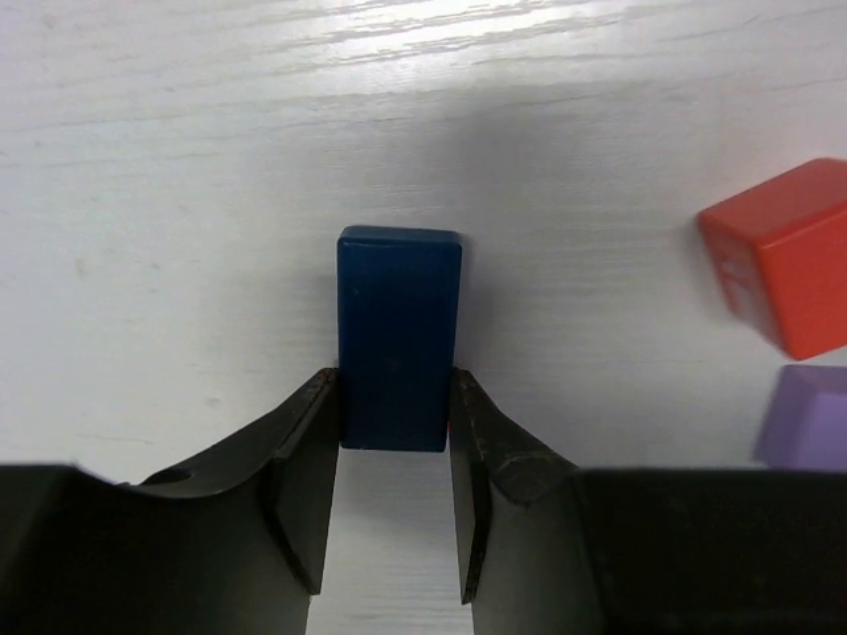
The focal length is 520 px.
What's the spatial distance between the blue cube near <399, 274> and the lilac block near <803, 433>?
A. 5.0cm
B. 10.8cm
B. 10.8cm
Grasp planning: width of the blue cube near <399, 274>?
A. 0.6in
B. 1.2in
B. 1.2in
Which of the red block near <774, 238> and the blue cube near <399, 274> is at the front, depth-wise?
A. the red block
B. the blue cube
A. the red block
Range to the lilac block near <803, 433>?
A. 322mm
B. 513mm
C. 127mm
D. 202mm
C. 127mm
